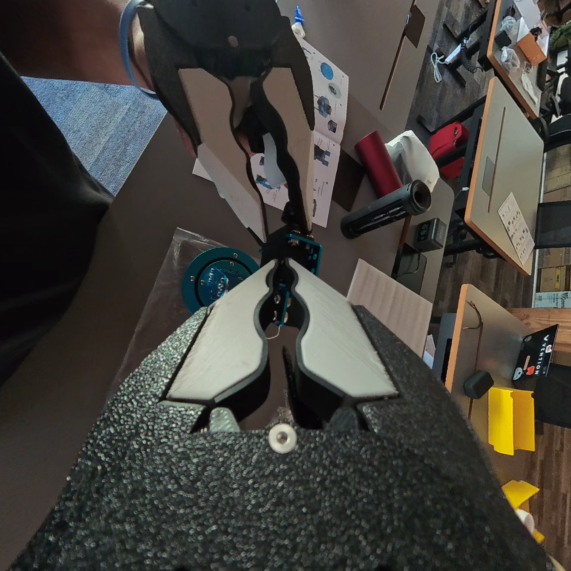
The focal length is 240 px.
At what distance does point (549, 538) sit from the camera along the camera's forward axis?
2953 mm

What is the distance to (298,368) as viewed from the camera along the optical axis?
0.240 ft

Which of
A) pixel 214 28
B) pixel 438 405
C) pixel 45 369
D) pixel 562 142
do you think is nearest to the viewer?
pixel 438 405

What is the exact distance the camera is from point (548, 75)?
154.40 inches

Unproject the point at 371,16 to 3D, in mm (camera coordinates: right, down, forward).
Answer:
(417, -1296, 1156)

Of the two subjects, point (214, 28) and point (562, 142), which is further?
point (562, 142)

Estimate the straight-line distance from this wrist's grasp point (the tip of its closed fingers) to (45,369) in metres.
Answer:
0.375

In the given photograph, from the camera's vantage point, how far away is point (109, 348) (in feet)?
1.134

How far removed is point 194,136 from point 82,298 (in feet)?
1.081

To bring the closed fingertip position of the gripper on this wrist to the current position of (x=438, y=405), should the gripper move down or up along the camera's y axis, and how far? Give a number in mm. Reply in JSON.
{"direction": "down", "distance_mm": 46}

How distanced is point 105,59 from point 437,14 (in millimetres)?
4413

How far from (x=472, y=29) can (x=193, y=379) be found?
4449 millimetres

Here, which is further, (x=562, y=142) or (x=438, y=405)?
(x=562, y=142)

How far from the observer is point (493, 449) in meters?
1.185

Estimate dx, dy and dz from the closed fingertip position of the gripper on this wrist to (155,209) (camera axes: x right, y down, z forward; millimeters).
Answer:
(-209, -108, 235)

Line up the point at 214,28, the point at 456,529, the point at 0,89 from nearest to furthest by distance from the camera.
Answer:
the point at 456,529
the point at 214,28
the point at 0,89

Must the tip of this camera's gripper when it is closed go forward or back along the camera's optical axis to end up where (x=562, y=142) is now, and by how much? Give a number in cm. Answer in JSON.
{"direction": "forward", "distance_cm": 223.9}

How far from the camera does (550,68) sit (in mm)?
3967

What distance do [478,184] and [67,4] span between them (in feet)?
6.184

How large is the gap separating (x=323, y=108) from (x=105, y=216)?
50.1cm

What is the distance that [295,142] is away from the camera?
15.0 centimetres

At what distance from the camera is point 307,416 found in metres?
0.434

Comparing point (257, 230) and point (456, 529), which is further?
point (257, 230)

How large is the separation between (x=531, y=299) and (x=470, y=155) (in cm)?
288.3

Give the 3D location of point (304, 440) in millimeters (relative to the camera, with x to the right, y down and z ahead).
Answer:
(4, 33, 51)

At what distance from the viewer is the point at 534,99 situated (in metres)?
2.058

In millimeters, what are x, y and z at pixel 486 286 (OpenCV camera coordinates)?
(2354, 16, 2803)
